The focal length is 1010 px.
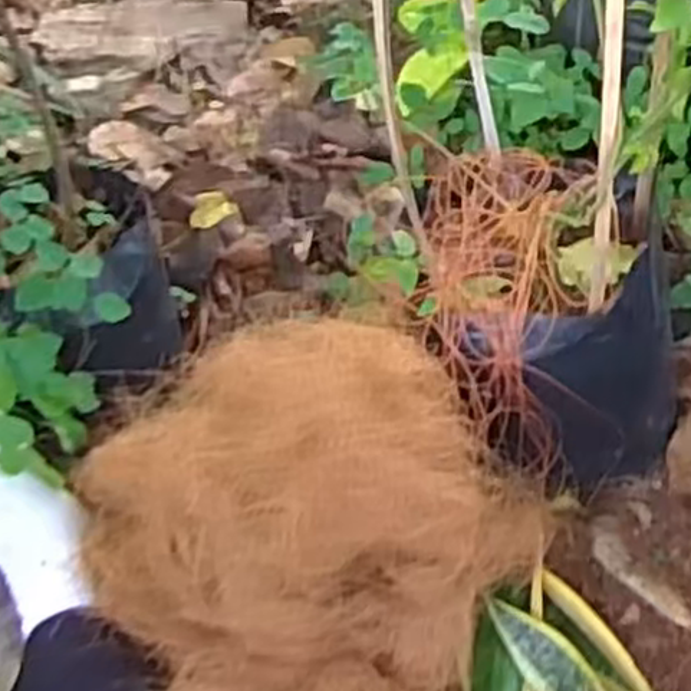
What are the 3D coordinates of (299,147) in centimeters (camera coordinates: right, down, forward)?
(-5.3, -23.0, 119.1)

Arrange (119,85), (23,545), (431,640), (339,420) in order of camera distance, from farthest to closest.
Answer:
1. (119,85)
2. (23,545)
3. (431,640)
4. (339,420)

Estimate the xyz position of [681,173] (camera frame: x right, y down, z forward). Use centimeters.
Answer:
(34.5, -17.7, 102.3)

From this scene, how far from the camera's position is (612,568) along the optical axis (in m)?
0.83

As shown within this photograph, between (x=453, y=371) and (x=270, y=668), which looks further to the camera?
(x=453, y=371)

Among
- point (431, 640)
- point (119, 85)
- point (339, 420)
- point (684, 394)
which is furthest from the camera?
point (119, 85)

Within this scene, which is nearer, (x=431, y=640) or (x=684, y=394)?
(x=431, y=640)

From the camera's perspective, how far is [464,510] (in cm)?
69.2

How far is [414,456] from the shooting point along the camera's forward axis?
669 mm

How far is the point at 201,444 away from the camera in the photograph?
712 millimetres

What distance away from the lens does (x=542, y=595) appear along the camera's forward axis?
762mm

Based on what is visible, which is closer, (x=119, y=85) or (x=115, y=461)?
(x=115, y=461)

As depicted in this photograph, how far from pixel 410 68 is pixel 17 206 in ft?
1.59

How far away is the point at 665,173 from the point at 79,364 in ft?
1.99

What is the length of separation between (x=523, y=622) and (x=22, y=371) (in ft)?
1.42

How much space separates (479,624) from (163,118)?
778 mm

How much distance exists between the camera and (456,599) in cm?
71.6

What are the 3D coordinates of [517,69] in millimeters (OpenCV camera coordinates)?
(161, -256, 940)

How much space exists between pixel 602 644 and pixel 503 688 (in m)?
0.08

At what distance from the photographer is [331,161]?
3.763 feet

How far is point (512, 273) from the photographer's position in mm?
776

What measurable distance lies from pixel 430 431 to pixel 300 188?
1.719ft

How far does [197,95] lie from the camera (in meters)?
1.29
